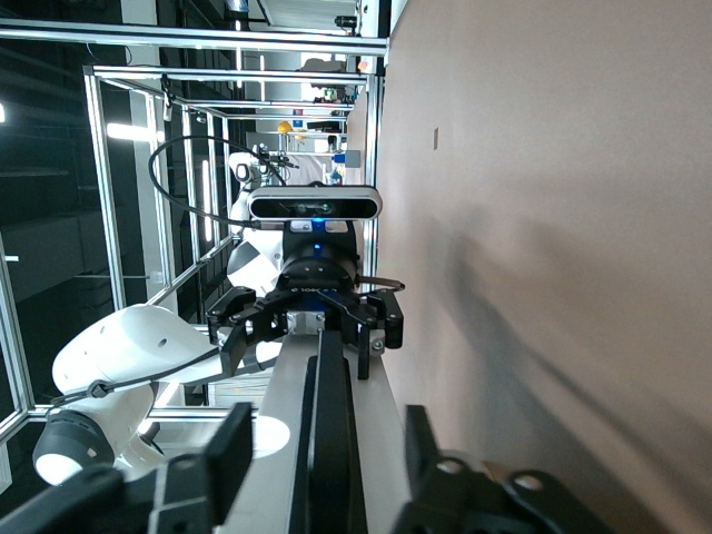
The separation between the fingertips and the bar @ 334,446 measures 0.3 inches.
